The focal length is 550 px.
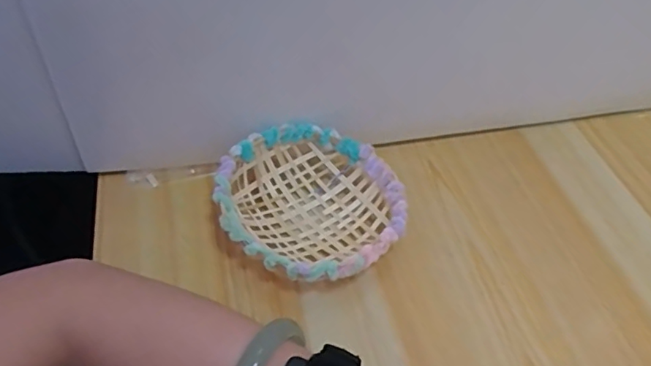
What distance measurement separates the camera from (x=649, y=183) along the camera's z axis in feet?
1.460

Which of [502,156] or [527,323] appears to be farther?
[502,156]

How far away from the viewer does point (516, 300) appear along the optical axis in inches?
13.99

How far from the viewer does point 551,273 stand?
37.3cm

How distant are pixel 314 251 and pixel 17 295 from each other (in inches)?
7.01

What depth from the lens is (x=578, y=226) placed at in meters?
0.403

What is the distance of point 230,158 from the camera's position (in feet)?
1.225

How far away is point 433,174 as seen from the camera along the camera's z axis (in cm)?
43.5

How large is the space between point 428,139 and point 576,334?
0.186 metres

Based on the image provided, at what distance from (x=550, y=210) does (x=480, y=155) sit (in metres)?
0.070

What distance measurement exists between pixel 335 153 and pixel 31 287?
220 millimetres

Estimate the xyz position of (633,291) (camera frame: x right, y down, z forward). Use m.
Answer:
(0.201, 0.071, 0.364)

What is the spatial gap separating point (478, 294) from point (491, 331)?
0.027 metres

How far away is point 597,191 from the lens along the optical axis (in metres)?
0.433

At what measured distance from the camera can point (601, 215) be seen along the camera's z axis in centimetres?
41.3

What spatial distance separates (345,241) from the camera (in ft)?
1.228

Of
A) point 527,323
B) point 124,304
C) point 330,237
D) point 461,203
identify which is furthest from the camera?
point 461,203

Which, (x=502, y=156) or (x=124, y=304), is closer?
(x=124, y=304)

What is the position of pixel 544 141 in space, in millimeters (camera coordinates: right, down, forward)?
(183, -35, 467)

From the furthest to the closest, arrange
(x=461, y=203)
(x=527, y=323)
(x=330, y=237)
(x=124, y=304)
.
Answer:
(x=461, y=203), (x=330, y=237), (x=527, y=323), (x=124, y=304)

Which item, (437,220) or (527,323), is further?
(437,220)

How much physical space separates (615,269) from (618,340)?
0.055 metres

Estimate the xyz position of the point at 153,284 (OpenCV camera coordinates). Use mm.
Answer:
(-91, 54, 285)
